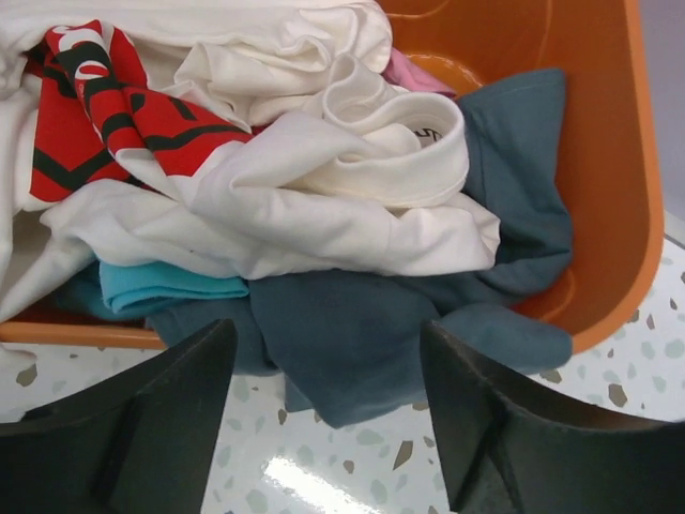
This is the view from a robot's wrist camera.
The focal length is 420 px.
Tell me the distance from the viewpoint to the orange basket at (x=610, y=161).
The orange basket at (x=610, y=161) sits about 0.224 metres away.
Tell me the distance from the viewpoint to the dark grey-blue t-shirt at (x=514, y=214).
The dark grey-blue t-shirt at (x=514, y=214) sits about 0.263 metres away.
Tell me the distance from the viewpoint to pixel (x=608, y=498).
Pixel (x=608, y=498) sits about 0.049 metres away.
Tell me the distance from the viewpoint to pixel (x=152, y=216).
Pixel (x=152, y=216) sits about 0.157 metres away.
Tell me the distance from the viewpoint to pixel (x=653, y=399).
Pixel (x=653, y=399) sits about 0.362 metres away.
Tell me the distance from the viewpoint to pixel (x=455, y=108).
Pixel (x=455, y=108) sits about 0.173 metres away.
